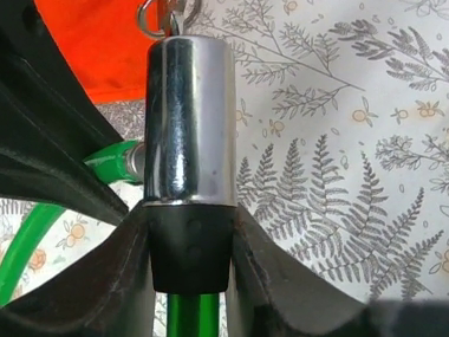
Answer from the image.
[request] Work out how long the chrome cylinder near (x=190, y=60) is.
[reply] Around 0.039 m.
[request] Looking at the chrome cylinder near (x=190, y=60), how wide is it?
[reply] Around 0.021 m.
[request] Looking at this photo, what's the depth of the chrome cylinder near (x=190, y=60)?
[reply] Around 0.118 m.
